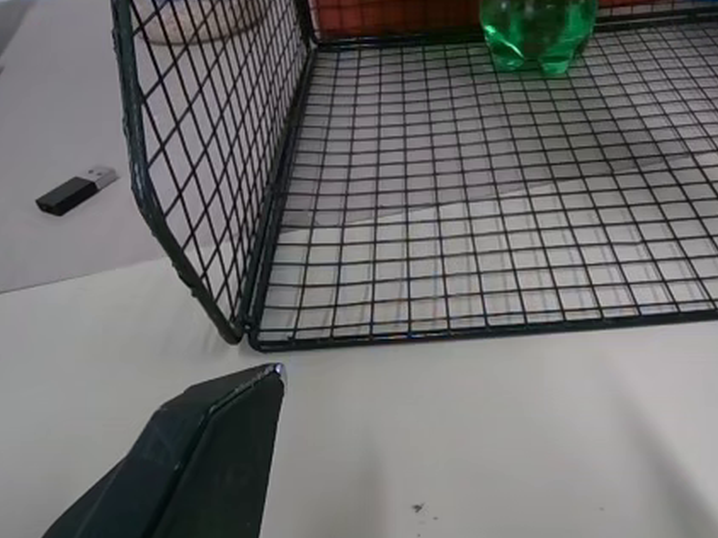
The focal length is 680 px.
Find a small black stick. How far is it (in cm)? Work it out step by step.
Pixel: (75, 194)
Edges: (44, 210), (112, 168)
Size in pixels = sqrt((112 - 44)**2 + (210 - 168)**2) = 80 px
Actual size ~ 3.6 cm
Distance from the camera = focal length * actual size / size in pixels = 680 * 3.6 / 80 = 30.6 cm
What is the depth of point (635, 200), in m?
0.276
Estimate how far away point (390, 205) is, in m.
0.288
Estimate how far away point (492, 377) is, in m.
0.214
